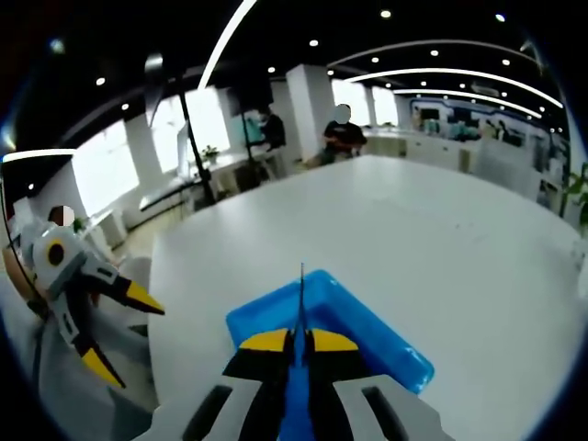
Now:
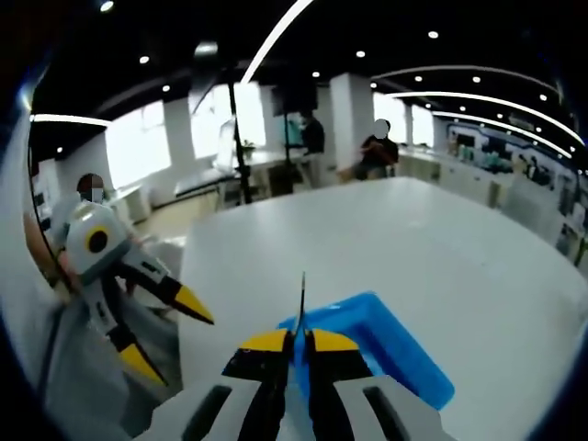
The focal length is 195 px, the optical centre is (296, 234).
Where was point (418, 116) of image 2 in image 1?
[379, 97]
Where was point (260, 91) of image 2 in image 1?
[218, 95]
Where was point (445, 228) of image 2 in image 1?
[410, 196]
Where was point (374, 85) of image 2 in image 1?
[331, 73]
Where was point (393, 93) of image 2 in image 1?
[351, 77]
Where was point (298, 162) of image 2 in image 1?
[261, 159]
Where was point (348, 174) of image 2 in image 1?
[314, 162]
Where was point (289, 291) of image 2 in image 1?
[247, 283]
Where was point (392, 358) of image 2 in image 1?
[360, 339]
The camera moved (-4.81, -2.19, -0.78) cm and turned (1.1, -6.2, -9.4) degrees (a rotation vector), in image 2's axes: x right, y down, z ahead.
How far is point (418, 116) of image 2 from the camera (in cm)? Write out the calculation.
Match in image 1: (379, 97)
Lens distortion: too large to triangulate
Estimated depth ≈ 415.1 cm
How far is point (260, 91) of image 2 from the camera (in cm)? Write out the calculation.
Match in image 1: (218, 95)
Lens distortion: too large to triangulate
Estimated depth ≈ 327.5 cm
